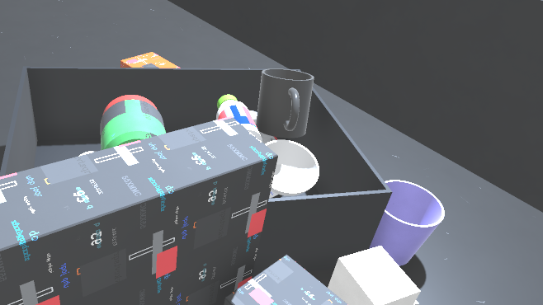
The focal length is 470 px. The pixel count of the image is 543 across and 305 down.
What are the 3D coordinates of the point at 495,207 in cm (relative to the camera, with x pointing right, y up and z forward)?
(34.6, -8.5, 74.7)

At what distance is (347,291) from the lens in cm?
48.3

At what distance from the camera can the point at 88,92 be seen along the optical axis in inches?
26.20

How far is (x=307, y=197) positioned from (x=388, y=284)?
4.60 inches

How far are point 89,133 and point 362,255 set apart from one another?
445 mm

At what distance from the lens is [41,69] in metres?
0.626

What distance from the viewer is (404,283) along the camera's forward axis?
0.475m

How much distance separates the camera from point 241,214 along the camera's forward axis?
1.085 feet

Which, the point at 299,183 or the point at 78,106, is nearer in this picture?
the point at 299,183

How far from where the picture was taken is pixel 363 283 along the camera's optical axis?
0.466m

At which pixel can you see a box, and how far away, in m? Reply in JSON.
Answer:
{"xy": [98, 252], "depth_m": 0.260}

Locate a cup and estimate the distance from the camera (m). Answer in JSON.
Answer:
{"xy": [409, 210], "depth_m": 0.628}

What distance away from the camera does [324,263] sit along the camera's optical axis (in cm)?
57.3

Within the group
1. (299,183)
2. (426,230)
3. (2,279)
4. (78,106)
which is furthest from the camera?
(78,106)

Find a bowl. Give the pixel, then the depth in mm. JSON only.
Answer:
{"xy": [293, 168], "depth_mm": 619}

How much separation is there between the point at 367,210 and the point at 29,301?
1.231 ft

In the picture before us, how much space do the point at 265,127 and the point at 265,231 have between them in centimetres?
17.5

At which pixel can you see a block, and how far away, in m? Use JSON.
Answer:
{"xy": [375, 290], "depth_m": 0.461}

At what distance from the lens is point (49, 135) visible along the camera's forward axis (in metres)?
0.686

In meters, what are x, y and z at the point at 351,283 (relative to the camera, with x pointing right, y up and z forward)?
(0.080, -0.131, 0.476)
